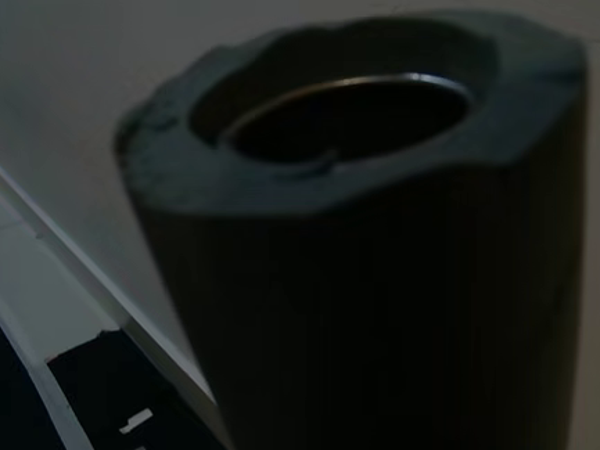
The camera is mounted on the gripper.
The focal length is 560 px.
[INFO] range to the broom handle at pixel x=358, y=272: 6 centimetres
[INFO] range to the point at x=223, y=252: 7 centimetres
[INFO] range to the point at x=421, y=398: 7 centimetres
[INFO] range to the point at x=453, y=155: 11 centimetres
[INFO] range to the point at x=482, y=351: 9 centimetres
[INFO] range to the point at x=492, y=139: 13 centimetres
